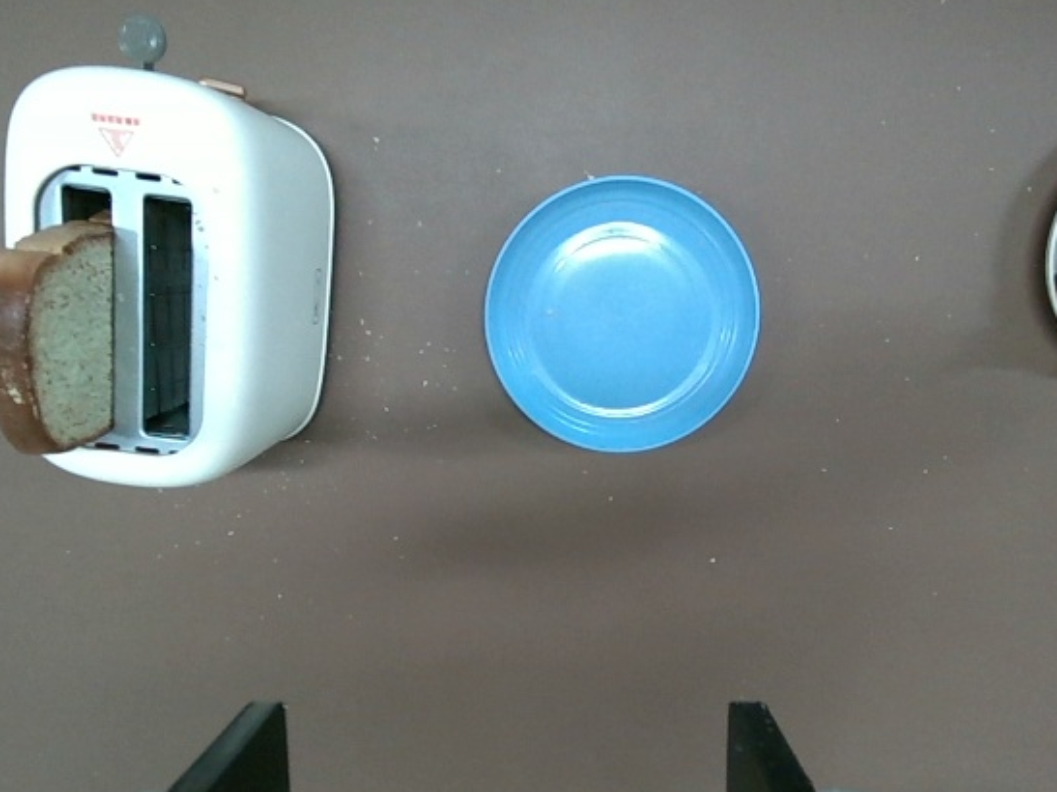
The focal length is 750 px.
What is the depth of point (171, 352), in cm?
44.7
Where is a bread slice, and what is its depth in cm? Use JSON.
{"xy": [45, 292], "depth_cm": 33.5}
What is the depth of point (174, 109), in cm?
37.5
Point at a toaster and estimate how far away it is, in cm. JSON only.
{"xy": [213, 190], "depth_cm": 38.4}
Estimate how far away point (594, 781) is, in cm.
65.5
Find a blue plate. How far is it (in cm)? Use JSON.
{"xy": [621, 296], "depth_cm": 55.6}
